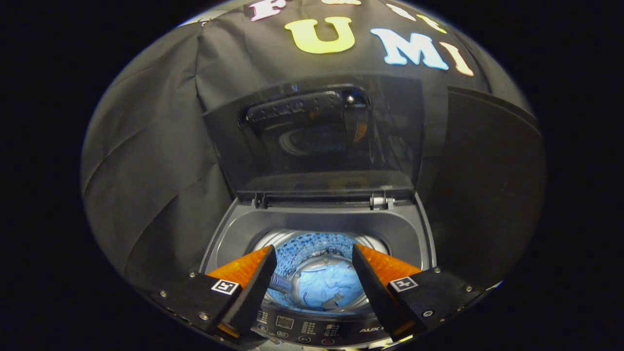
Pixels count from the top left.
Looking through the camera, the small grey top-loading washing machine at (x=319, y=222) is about 276 millimetres away.
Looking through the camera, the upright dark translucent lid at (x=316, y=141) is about 235 millimetres away.
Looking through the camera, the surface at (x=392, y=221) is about 232 millimetres away.
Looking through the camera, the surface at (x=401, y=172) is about 228 millimetres away.
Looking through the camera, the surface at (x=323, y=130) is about 222 millimetres away.
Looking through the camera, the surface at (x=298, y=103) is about 203 millimetres away.
